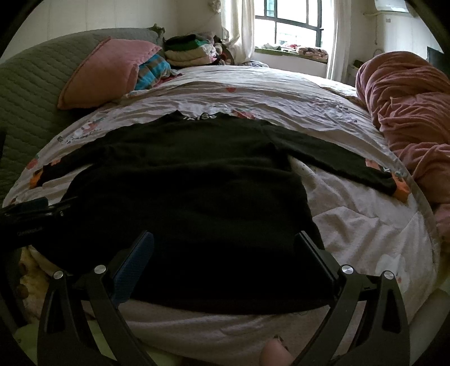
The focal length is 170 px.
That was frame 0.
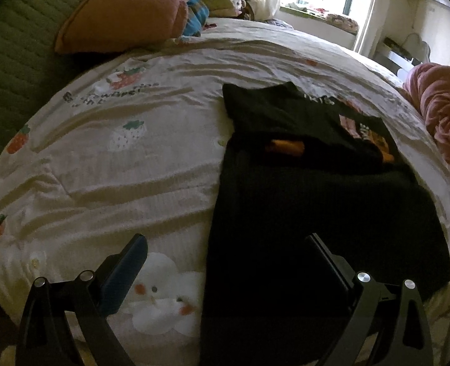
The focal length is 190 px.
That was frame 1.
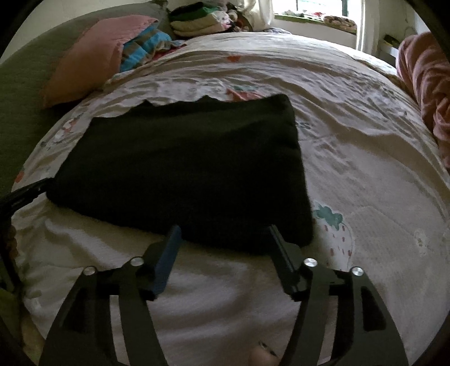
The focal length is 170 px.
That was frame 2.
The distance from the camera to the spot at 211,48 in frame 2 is 67.9 cm.
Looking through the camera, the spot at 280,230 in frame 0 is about 18.8 cm away.
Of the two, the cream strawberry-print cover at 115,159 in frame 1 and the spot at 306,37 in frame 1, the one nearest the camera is the cream strawberry-print cover at 115,159 in frame 1.
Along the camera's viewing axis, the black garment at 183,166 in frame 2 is 18.3 cm out.
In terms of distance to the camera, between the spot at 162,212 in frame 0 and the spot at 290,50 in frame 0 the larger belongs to the spot at 290,50 in frame 0.
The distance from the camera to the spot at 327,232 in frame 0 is 18.9 cm.
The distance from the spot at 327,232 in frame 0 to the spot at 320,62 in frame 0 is 317.4 cm.
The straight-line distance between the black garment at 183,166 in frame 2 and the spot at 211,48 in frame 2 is 84.3 cm.
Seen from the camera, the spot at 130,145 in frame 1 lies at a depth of 25.0 cm.
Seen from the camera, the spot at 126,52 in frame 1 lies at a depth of 46.4 cm.
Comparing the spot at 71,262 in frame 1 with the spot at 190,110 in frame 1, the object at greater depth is the spot at 190,110 in frame 1.
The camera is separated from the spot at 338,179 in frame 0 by 25.5 cm.
